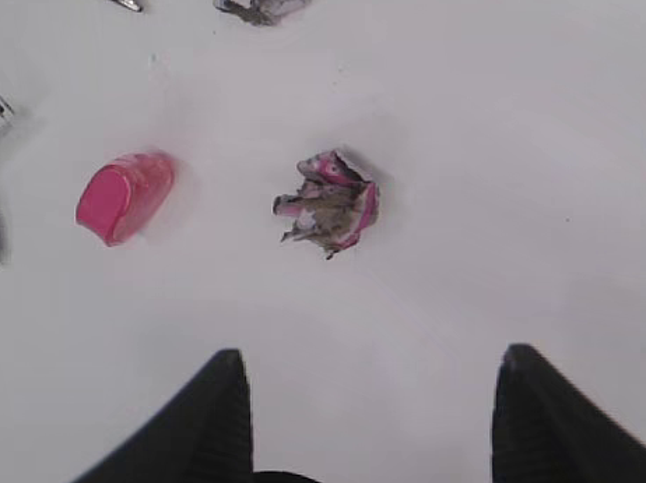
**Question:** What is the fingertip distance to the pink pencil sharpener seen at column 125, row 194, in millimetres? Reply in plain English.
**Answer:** Around 180 mm to the pink pencil sharpener seen at column 125, row 194.

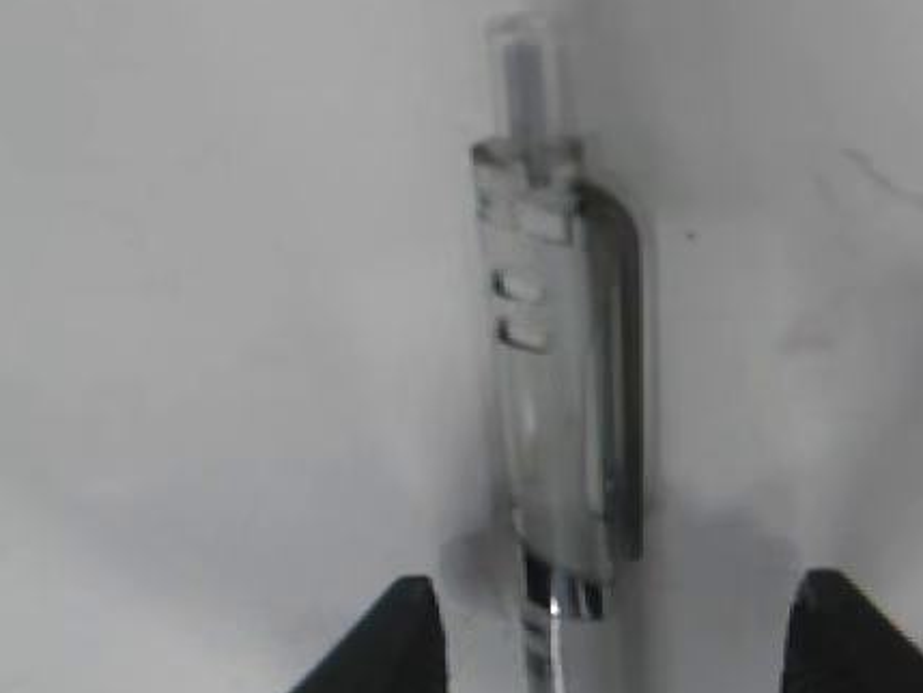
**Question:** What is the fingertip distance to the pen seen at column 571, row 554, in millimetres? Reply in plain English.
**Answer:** Around 11 mm to the pen seen at column 571, row 554.

